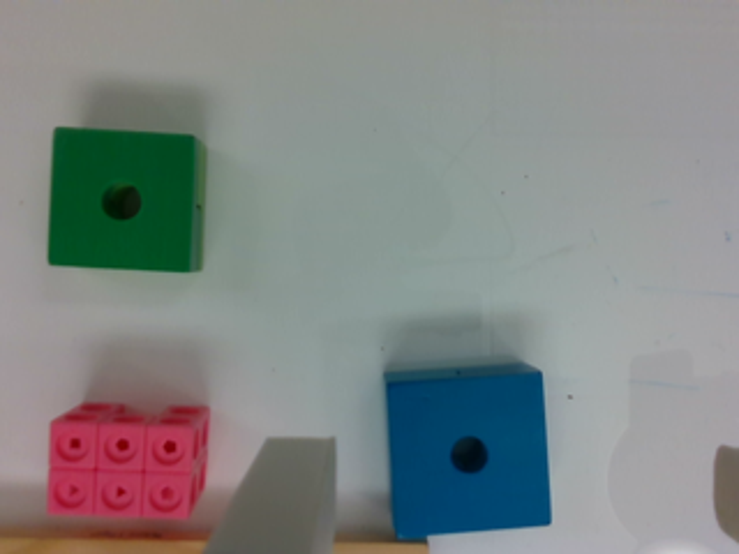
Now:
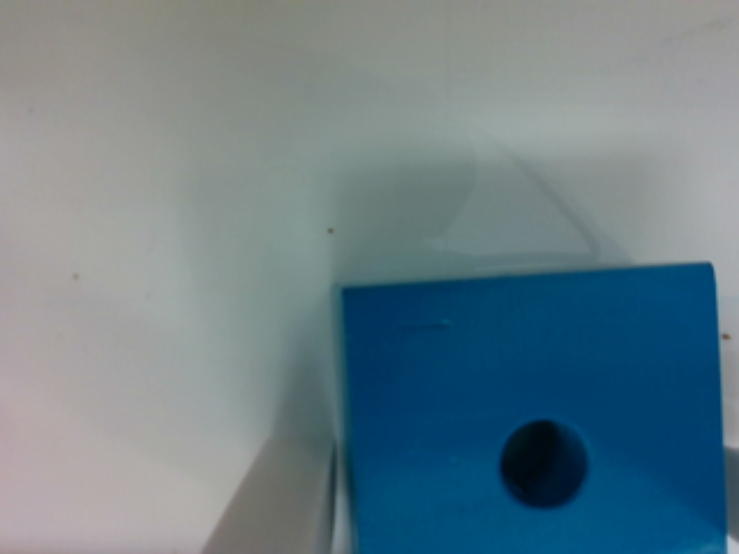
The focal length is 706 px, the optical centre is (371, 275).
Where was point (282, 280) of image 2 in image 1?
[361, 371]
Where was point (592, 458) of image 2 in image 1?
[489, 452]
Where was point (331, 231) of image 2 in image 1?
[382, 349]
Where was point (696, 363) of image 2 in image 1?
[534, 414]
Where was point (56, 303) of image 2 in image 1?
[265, 381]
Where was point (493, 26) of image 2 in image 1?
[456, 256]
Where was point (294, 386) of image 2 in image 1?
[366, 418]
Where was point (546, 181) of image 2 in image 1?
[481, 325]
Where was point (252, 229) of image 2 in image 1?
[348, 348]
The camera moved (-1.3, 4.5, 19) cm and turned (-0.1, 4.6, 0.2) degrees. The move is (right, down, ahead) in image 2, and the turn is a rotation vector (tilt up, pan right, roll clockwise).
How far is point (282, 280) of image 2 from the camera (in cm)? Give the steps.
Same point in image 1: (361, 371)
Lens distortion: small
Corrected for the turn = (361, 371) rotated by (0.1, -4.6, -0.2) degrees = (304, 370)
Parallax in y = 370 - 280 = 90 px
Pixels from centre = 370 - 275 = 95 px
Depth = (focal length * move down - pixels from centre * move ahead) / parallax = (706 * 4.5 - 95 * 19) / 90 = (3177 - 1805) / 90 = 1372 / 90 = 15.2 cm
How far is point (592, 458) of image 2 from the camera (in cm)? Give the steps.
Same point in image 1: (489, 452)
Lens distortion: small
Corrected for the turn = (489, 452) rotated by (0.1, -4.6, -0.2) degrees = (432, 449)
Parallax in x = 432 - 592 = -160 px
Pixels from centre = 432 - 371 = 61 px
Depth = (focal length * move right - pixels from centre * move ahead) / parallax = (706 * (-1.3) - 61 * 19) / (-160) = (-917.8 - 1159) / (-160) = -2076.8 / (-160) = 13.0 cm
